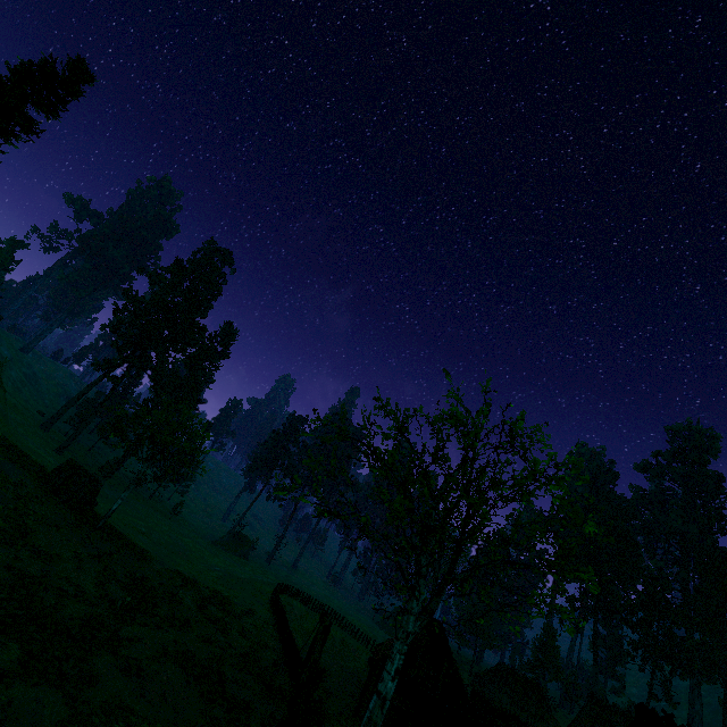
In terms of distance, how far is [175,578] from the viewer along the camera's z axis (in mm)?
27797

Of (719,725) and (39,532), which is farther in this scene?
(719,725)

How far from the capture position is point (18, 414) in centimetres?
5091

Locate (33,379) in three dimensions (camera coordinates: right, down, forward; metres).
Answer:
(-68.71, 3.43, 75.69)

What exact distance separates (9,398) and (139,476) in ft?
146

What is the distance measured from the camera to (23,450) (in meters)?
29.3

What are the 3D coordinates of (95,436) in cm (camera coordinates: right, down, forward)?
(-5768, 1580, 7838)

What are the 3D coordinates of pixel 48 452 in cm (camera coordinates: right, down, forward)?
(-3436, 972, 3962)

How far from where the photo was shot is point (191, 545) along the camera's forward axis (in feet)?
158

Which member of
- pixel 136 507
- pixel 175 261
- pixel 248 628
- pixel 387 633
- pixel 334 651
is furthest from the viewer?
pixel 387 633

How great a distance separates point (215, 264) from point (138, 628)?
205 feet

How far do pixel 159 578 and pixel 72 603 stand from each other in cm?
1063

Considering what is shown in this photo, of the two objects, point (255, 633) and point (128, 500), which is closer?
point (255, 633)

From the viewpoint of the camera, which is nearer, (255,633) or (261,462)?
(255,633)

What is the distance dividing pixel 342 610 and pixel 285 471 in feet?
91.3

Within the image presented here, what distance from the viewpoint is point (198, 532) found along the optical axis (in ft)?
219

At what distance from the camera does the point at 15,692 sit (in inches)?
400

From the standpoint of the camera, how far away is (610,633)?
7081cm

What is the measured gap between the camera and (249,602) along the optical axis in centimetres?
3409

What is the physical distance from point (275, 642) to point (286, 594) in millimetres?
15181

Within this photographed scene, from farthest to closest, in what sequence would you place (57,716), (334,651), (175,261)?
(175,261)
(334,651)
(57,716)

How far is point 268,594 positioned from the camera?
38.8 m

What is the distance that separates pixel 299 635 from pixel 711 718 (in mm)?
87194
